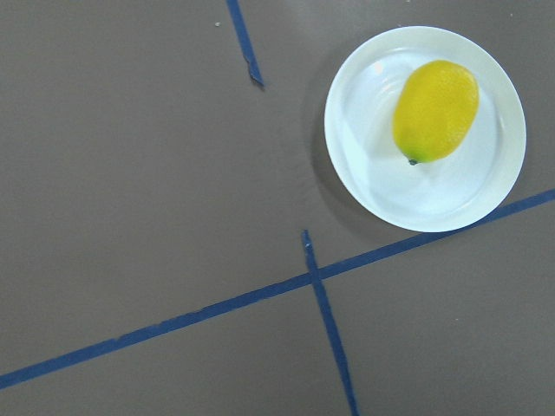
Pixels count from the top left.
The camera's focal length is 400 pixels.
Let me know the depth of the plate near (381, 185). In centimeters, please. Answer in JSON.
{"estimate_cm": 35.6}
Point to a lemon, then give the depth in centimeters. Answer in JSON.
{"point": [435, 109], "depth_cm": 31.4}
